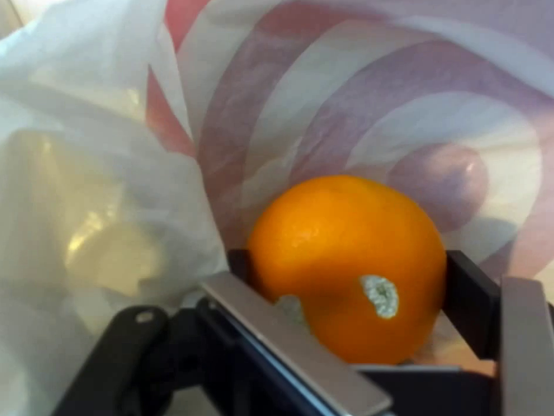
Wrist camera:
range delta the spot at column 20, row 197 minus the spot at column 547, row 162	-3 in
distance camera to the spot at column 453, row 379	4 in
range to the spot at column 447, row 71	7 in
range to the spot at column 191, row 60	7 in
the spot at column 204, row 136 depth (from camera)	8 in
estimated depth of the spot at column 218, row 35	7 in
